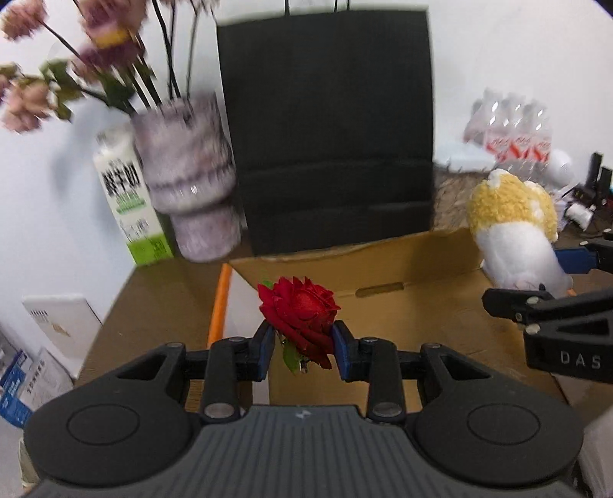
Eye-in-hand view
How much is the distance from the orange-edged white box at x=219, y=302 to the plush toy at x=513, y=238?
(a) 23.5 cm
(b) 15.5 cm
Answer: a
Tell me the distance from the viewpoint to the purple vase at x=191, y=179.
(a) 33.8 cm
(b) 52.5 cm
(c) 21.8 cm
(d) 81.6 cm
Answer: a
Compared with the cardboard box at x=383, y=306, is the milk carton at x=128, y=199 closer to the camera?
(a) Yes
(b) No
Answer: b
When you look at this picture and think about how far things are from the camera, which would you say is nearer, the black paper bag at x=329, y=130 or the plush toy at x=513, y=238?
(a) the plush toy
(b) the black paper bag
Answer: a
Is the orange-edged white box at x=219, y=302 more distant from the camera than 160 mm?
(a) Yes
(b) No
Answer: a
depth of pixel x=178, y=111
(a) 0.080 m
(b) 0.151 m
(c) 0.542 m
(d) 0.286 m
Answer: d
